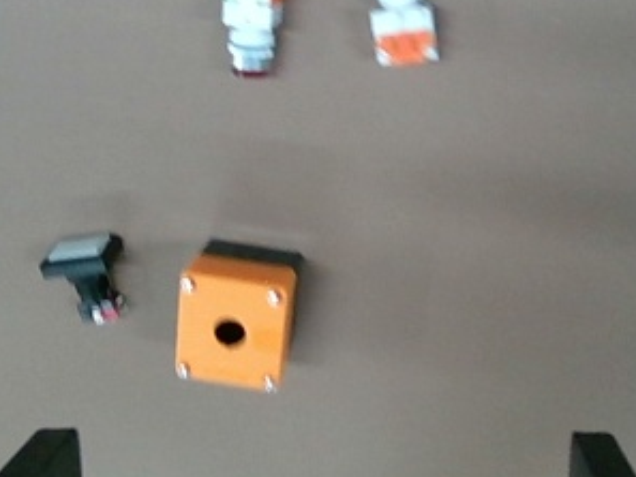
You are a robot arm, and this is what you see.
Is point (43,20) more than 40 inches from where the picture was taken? no
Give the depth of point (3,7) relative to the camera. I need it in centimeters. approx. 57.1 centimeters
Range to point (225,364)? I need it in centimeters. approx. 57.7 centimeters
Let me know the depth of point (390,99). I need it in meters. approx. 0.554 meters
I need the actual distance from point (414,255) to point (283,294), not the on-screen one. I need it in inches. approx. 4.1 inches
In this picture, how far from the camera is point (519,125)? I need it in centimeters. approx. 54.7 centimeters
